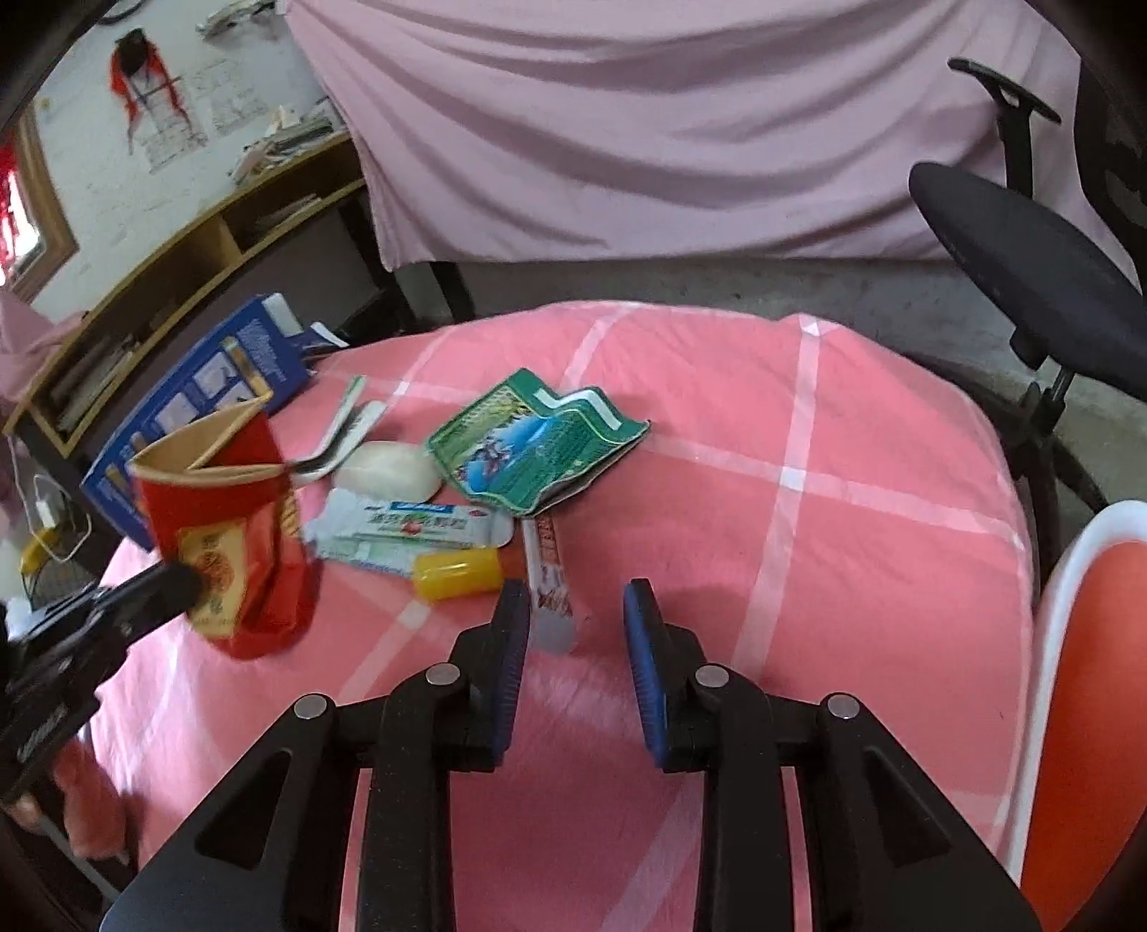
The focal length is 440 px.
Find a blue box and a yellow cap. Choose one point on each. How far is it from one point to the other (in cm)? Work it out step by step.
Blue box: at (244, 357), depth: about 22.8 cm
Yellow cap: at (448, 574), depth: about 14.1 cm
Gap in the image plane: about 21.0 cm
Depth gap = 22.8 - 14.1 = 8.7 cm
Distance = sqrt(gap in the image plane^2 + depth gap^2) = sqrt(21.0^2 + 8.7^2) = 22.7 cm
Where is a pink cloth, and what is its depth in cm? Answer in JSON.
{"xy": [814, 502], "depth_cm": 13.6}
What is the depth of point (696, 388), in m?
0.184
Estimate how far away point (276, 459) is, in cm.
13.7
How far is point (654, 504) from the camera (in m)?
0.152
